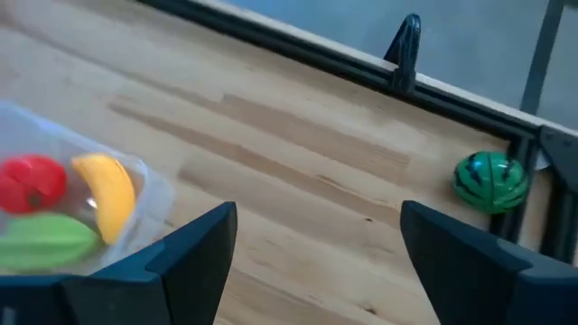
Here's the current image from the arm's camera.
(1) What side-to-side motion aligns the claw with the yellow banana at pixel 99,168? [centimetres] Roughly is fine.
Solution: Roughly 21 cm to the left for the yellow banana at pixel 99,168.
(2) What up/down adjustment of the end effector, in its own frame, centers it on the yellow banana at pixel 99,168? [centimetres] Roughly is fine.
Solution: The gripper's vertical error to the yellow banana at pixel 99,168, expressed in its own frame, is 5 cm down.
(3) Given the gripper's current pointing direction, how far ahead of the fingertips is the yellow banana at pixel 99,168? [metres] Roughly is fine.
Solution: That'd be 0.18 m.
